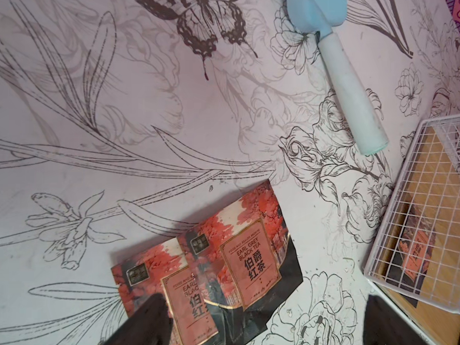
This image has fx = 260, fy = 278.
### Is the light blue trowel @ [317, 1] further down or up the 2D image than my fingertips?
Up.

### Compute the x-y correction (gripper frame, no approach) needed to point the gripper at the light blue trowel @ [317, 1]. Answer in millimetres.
Right: 43 mm, up: 104 mm.

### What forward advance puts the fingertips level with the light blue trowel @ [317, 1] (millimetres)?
About 198 mm.

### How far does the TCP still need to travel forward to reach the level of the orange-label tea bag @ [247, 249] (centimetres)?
About 7.3 cm.

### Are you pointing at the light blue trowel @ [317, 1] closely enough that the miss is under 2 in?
No.

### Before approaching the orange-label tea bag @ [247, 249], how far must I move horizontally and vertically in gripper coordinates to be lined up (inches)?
Left: 0.6 in, down: 1.7 in.

